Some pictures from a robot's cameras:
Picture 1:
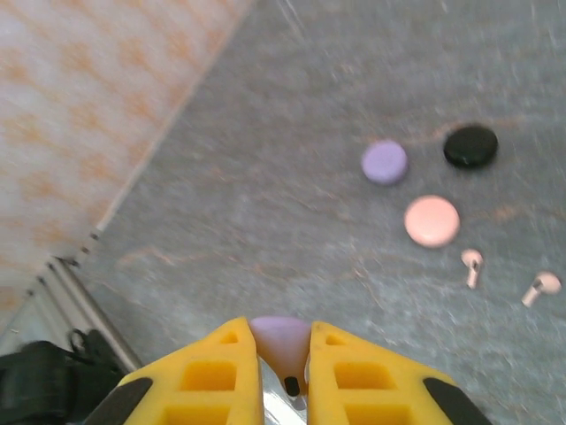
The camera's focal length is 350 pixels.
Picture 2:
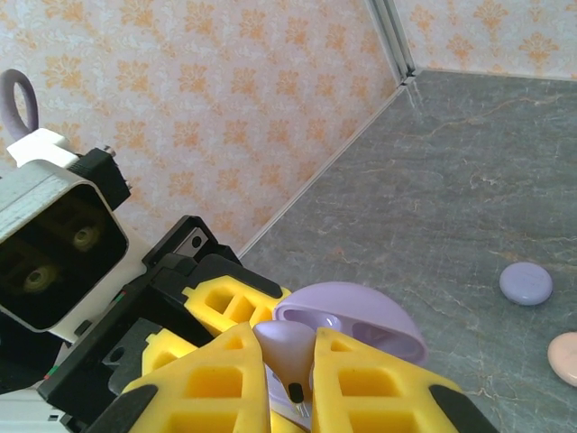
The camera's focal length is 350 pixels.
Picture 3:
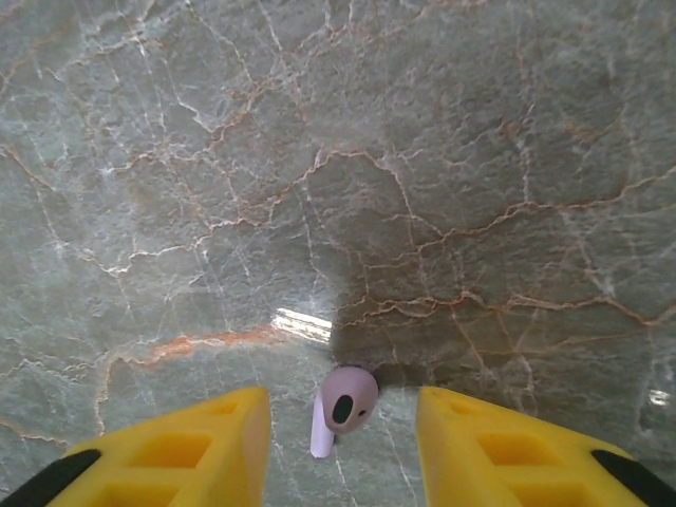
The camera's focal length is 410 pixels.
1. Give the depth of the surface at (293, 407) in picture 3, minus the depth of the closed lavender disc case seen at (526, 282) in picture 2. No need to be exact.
-27 centimeters
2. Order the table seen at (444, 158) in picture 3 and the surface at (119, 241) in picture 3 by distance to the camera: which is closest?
the table seen at (444, 158) in picture 3
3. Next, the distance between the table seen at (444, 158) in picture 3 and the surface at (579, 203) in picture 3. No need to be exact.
about 3 centimeters
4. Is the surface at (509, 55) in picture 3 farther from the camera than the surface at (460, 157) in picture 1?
no
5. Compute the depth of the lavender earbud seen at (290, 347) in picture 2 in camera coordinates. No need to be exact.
about 8 centimeters
